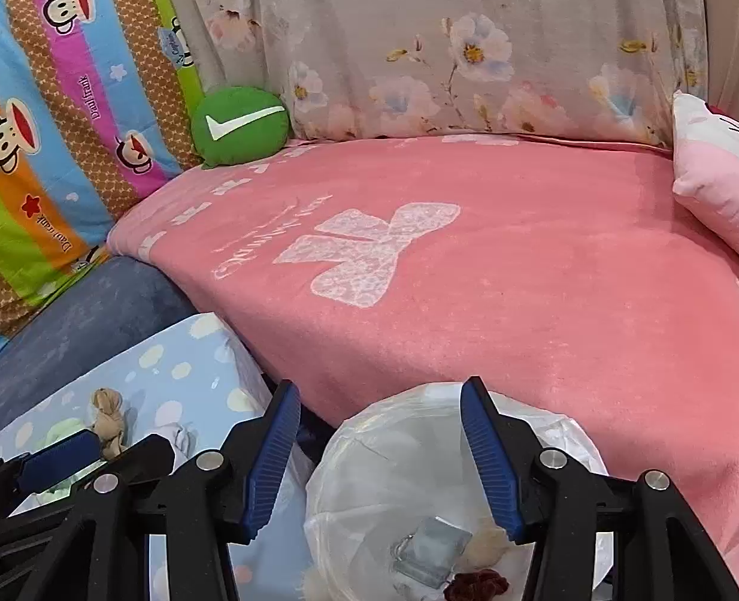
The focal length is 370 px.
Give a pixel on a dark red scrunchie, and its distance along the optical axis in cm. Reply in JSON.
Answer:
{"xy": [476, 586], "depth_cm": 33.2}

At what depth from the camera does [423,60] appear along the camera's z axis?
2.541 feet

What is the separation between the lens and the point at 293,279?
20.16 inches

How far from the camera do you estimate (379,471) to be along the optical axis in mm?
365

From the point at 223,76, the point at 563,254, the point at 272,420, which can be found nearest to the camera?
the point at 272,420

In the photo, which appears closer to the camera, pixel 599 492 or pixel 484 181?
pixel 599 492

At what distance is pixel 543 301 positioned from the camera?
0.38m

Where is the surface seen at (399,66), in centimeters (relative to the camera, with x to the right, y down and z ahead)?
(7.3, -60.5, 82.1)

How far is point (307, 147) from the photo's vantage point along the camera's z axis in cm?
115.2

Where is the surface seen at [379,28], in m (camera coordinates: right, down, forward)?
(0.020, -0.688, 0.758)

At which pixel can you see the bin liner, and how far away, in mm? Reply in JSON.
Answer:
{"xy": [353, 457], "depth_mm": 333}

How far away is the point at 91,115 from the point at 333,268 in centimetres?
95.5

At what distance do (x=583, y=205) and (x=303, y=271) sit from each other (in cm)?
44.9

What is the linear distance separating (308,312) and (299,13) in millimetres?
918

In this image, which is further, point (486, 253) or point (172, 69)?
point (172, 69)

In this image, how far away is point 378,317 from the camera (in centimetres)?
42.2

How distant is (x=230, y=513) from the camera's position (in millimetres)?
69

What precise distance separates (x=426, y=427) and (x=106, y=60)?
4.187 ft

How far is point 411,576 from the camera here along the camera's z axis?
395mm
